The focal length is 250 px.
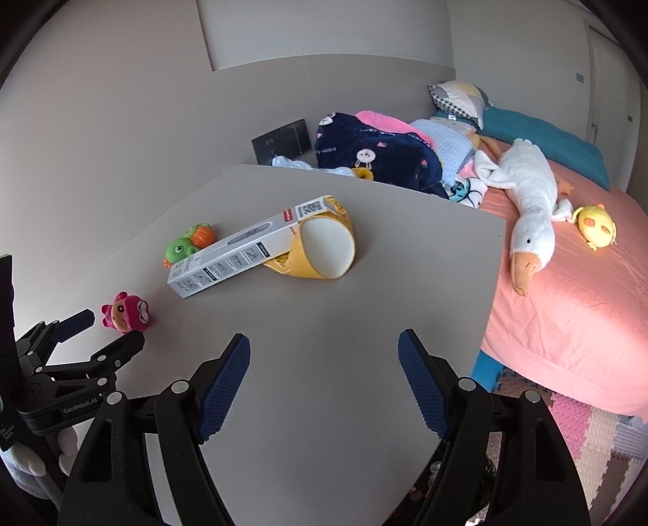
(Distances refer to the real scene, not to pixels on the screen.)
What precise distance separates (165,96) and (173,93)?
17 mm

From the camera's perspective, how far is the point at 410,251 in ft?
0.713

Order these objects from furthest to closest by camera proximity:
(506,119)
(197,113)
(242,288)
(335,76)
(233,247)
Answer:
(506,119) > (335,76) > (197,113) > (242,288) > (233,247)

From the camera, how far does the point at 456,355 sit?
145 mm

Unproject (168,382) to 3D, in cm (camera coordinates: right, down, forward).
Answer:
(-12.6, 8.9, 15.8)

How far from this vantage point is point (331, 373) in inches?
6.03

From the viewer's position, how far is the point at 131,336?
14.0 cm

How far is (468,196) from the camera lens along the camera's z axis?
0.630 m

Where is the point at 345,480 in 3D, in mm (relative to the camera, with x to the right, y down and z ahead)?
(12, 118, 103)

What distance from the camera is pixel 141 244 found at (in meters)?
0.321

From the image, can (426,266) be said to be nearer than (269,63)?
Yes

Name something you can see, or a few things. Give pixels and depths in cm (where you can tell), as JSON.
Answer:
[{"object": "white plush goose", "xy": [526, 211], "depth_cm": 53.9}, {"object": "crushed yellow paper cup", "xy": [324, 251], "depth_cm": 19.8}, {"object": "long white thermometer box", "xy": [239, 252], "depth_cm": 20.0}, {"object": "small yellow plush", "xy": [597, 226]}, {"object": "navy rabbit-print blanket", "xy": [373, 153], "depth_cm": 46.4}, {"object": "grey table", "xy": [364, 323], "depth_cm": 17.5}]

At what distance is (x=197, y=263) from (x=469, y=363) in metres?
0.233

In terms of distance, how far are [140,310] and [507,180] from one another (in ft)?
3.309

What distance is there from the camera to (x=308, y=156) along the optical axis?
0.609 m

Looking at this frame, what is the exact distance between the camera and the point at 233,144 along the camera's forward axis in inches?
17.45

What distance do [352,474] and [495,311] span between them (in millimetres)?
697

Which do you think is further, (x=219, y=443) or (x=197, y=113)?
(x=197, y=113)
